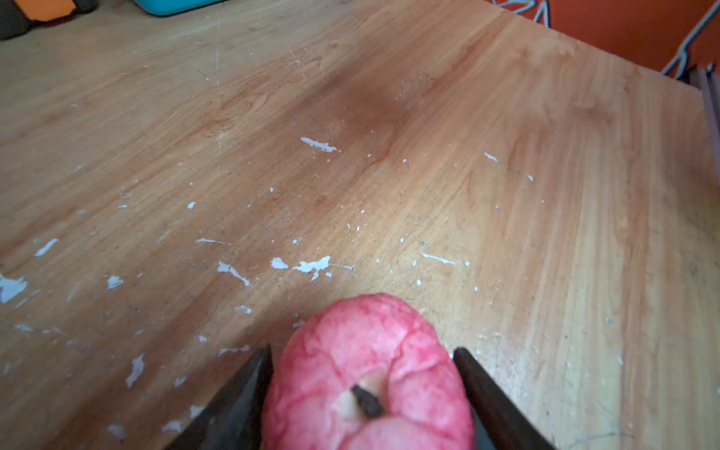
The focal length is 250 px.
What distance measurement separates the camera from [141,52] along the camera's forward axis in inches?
8.47

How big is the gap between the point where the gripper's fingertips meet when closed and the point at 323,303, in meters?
0.045

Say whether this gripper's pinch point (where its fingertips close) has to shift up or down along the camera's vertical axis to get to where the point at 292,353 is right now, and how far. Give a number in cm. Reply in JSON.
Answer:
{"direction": "up", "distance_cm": 1.7}

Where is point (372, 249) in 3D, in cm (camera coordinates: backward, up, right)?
(-15.3, -1.8, 0.5)

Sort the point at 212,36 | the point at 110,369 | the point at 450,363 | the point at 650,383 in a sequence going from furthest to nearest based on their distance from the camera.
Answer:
the point at 212,36 > the point at 650,383 > the point at 110,369 > the point at 450,363

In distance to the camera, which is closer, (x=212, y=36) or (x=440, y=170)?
(x=440, y=170)

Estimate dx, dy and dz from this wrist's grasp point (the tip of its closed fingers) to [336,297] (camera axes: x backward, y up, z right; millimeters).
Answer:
(-41, 10, -15)

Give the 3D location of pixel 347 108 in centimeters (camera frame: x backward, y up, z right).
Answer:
(-21.4, 8.6, -1.4)

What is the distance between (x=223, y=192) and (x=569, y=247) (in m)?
0.232

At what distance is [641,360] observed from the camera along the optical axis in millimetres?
141

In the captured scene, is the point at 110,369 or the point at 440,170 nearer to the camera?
the point at 110,369

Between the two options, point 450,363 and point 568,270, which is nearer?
point 450,363

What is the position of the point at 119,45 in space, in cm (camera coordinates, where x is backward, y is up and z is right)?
(-21.6, 13.8, -21.1)

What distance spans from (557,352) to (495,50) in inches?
12.21

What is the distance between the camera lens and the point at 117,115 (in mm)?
178

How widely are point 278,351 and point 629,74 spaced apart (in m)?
0.486

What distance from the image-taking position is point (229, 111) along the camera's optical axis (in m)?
0.195

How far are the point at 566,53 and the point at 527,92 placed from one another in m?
0.133

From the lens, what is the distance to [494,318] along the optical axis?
0.467 feet

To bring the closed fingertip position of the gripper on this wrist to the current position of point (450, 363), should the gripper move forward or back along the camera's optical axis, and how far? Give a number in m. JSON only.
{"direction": "back", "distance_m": 0.025}

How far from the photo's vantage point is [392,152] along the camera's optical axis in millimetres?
196

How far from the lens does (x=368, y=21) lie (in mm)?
296

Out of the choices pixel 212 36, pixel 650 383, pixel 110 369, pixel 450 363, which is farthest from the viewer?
pixel 212 36

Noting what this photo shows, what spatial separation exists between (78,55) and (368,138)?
0.243 m

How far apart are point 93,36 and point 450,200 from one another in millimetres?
328

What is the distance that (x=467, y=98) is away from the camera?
24.6cm

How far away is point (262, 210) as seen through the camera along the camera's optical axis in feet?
0.513
